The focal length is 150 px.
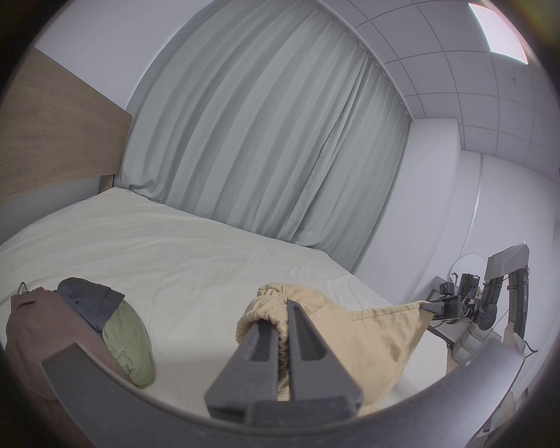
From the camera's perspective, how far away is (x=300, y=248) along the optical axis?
136.9 cm

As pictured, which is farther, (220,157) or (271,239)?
(271,239)

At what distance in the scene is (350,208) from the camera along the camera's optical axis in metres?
1.58

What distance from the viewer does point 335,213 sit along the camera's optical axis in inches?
59.64

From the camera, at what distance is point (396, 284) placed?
1.48 metres

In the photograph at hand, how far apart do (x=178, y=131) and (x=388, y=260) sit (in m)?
2.48

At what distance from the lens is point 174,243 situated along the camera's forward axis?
532 mm

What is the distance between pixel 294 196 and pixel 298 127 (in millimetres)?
581

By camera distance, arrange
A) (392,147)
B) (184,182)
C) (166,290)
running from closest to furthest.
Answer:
(166,290)
(184,182)
(392,147)

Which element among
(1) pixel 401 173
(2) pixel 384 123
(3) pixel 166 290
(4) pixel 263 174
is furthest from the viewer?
(1) pixel 401 173

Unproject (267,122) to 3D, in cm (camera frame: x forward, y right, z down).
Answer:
(98.6, -8.7, -75.3)

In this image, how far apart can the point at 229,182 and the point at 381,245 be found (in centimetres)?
196.7

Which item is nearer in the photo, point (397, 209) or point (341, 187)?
point (341, 187)

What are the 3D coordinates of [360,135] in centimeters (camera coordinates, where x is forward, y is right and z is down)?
(134.2, 86.0, -93.8)

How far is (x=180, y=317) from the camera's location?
0.906 ft

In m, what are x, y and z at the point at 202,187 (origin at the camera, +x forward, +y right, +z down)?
(0.967, -0.537, -0.259)

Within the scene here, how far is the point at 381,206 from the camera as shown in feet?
5.97

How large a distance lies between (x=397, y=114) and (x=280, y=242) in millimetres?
2421

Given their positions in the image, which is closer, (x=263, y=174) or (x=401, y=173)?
(x=263, y=174)

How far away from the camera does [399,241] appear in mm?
1605

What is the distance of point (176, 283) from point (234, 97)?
1.16 metres

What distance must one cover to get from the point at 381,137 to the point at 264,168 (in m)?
1.55

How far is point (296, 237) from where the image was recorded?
4.844ft
